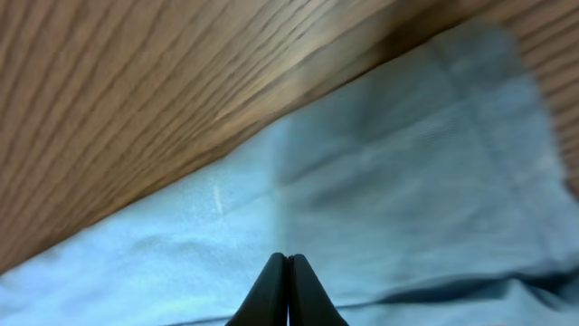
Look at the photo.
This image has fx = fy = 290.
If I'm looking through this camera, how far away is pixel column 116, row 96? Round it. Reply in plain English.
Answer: From where the picture was taken, pixel column 116, row 96 is about 15 cm away.
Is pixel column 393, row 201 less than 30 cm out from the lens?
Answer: Yes.
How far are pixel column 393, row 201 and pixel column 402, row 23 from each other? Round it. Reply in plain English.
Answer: Taking depth into account, pixel column 393, row 201 and pixel column 402, row 23 are 8 cm apart.
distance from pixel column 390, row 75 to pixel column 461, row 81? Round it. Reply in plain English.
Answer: The distance separating pixel column 390, row 75 and pixel column 461, row 81 is roughly 3 cm.
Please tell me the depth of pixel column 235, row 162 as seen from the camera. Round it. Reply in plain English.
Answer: The camera is separated from pixel column 235, row 162 by 15 cm.
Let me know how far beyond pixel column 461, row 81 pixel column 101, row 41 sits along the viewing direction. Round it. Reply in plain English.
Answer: The depth offset of pixel column 101, row 41 relative to pixel column 461, row 81 is 3 cm.
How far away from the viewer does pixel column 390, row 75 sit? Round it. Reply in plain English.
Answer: The depth of pixel column 390, row 75 is 12 cm.
